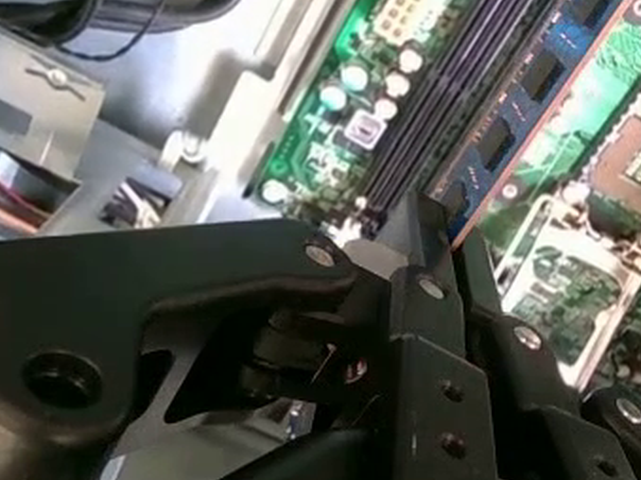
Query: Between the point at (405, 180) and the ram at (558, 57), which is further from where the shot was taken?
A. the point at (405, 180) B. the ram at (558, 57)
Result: A.
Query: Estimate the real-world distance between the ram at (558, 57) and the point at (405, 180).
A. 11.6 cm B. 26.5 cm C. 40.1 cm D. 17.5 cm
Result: A.
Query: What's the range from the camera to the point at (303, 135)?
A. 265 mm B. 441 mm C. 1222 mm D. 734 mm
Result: A.
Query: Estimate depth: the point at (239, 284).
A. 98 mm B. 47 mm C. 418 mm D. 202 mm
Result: A.
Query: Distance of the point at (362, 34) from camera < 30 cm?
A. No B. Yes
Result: B.
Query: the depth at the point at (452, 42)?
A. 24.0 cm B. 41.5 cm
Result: A.
